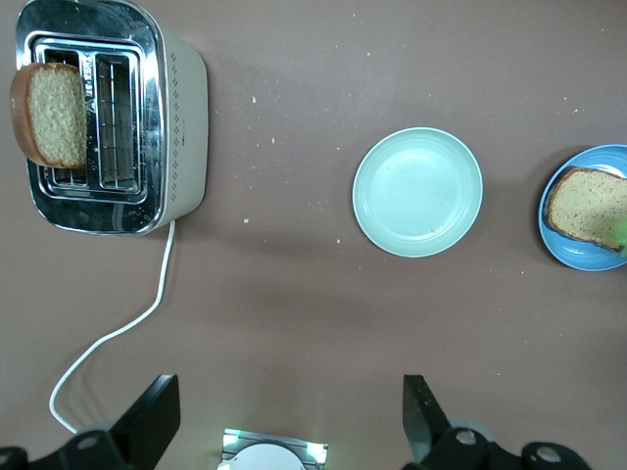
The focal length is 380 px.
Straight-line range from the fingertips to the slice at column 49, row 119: 38.3 cm.
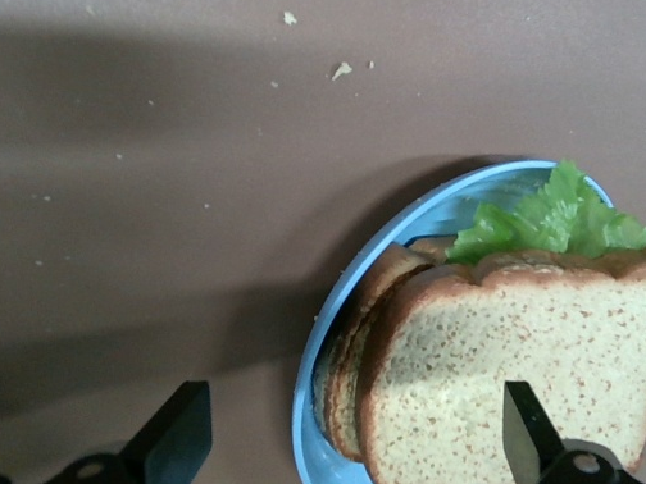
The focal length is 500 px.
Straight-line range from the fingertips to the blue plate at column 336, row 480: 9.3 cm.
